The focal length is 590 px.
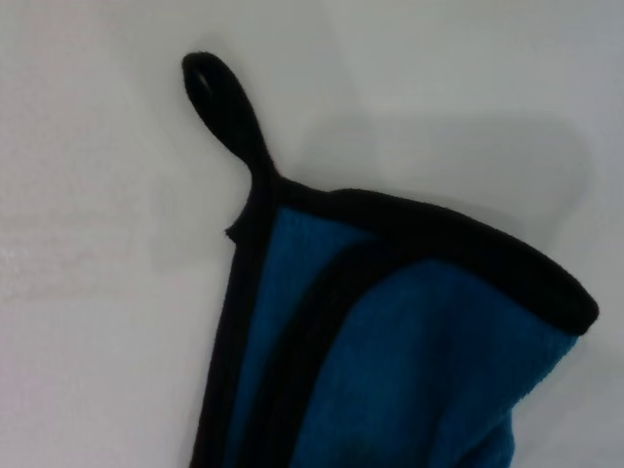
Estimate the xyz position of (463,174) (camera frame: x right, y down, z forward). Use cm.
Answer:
(5.1, -2.2, 21.0)

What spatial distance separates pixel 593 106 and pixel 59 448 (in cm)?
21.6

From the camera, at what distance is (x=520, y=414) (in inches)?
8.92

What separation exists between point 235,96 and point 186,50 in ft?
0.06

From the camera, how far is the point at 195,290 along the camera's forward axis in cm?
18.7

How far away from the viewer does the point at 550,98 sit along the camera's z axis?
0.713 feet

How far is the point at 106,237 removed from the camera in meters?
0.18

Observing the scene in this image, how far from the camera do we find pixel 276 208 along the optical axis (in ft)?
0.62

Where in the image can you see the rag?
[409,360]

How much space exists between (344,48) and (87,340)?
12.2cm

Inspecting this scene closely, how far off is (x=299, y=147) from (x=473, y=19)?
7.8cm

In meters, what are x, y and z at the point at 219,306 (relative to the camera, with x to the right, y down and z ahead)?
(-0.032, 0.023, 0.190)

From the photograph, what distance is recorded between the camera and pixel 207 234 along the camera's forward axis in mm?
186

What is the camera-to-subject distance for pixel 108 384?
182 millimetres

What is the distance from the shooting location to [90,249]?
177 mm
